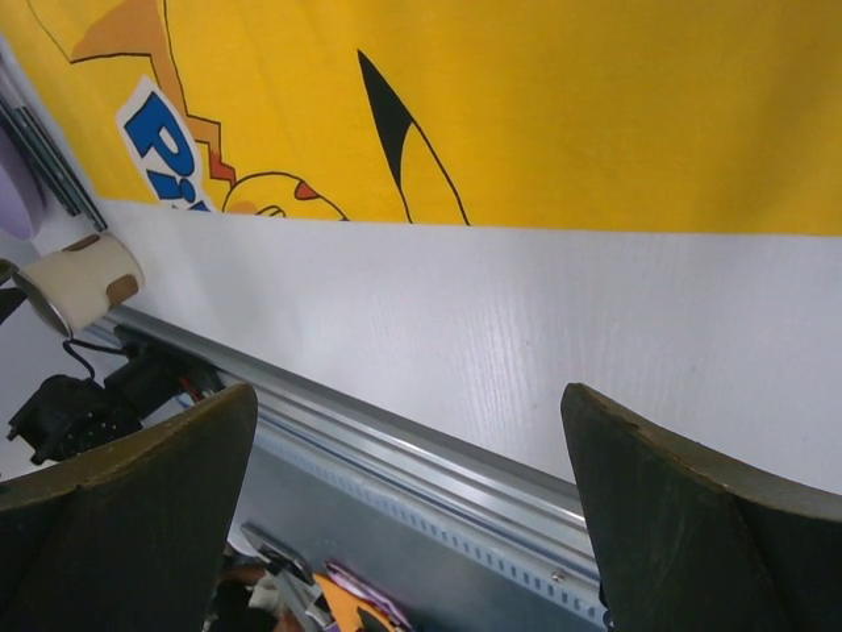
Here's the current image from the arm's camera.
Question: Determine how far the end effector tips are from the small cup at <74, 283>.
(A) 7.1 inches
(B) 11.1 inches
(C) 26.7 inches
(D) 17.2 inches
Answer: D

